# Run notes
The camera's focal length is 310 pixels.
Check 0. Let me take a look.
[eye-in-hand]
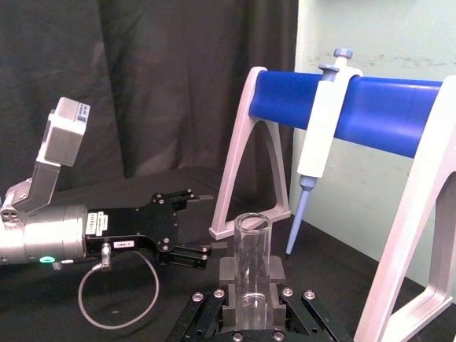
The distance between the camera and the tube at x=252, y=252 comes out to 13.7 cm.
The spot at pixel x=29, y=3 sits 54.1 cm from the camera.
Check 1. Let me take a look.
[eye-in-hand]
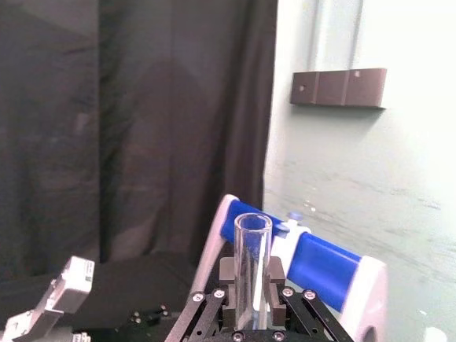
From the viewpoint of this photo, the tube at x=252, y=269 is 13.5 cm away.
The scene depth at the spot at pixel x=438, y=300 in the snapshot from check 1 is 64.1 cm.
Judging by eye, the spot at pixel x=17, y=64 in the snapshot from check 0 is 56.4 cm from the camera.
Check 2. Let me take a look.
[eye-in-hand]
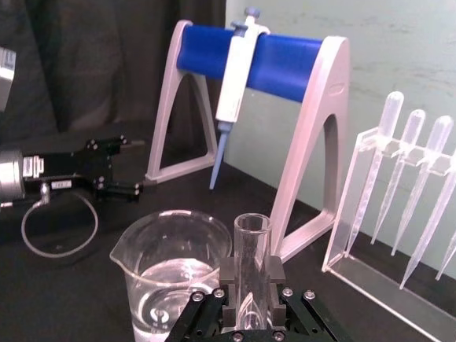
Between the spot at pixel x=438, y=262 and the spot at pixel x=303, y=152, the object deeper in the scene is the spot at pixel x=438, y=262.
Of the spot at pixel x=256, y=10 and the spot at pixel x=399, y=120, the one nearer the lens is the spot at pixel x=256, y=10.
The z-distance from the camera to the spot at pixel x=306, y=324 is 12.1 cm.
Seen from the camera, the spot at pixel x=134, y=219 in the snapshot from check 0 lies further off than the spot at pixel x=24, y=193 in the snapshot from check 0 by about 6.8 cm.
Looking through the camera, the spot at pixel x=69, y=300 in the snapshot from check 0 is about 39.2 cm away.
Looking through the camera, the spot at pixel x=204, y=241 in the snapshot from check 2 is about 30.3 cm away.
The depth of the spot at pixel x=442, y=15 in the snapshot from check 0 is 57.1 cm.
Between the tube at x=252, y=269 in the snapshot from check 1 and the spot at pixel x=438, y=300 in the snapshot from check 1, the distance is 70.0 cm.
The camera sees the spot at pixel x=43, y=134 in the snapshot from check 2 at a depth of 72.2 cm.
